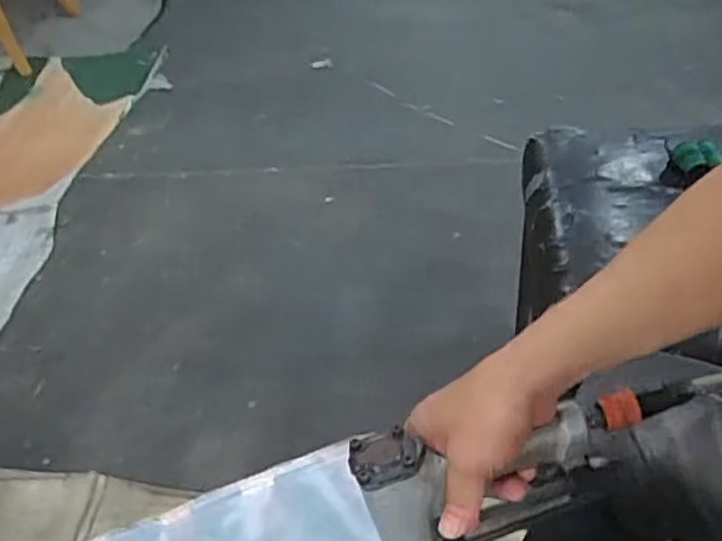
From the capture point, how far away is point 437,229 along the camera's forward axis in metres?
1.540

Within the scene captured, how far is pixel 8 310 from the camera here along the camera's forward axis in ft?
5.087

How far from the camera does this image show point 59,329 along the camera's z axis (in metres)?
1.448

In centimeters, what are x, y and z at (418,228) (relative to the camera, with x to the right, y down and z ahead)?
(13.5, -9.1, 155.1)

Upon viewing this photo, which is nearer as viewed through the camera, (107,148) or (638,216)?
(638,216)

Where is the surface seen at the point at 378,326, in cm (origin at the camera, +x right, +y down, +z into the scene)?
(3.8, 11.4, 135.7)

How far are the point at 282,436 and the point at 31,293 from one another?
0.708 metres

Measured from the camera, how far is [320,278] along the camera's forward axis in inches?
57.67

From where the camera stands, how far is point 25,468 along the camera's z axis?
120.4cm

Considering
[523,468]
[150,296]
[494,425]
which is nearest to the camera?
[494,425]

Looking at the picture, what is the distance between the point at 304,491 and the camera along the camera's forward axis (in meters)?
0.636

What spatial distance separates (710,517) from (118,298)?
1265 mm

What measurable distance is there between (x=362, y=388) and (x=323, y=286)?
26.7cm

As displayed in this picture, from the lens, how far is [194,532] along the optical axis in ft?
2.045

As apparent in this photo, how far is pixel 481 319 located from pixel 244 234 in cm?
61.0

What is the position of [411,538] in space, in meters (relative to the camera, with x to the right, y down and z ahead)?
(0.038, 0.196, 0.490)

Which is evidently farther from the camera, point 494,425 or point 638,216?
point 638,216

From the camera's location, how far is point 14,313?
60.85 inches

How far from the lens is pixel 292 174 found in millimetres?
1801

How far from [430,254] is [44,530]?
2.837 feet

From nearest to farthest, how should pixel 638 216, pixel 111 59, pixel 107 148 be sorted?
pixel 638 216
pixel 107 148
pixel 111 59

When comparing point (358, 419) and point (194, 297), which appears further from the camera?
point (194, 297)

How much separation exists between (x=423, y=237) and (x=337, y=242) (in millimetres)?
191
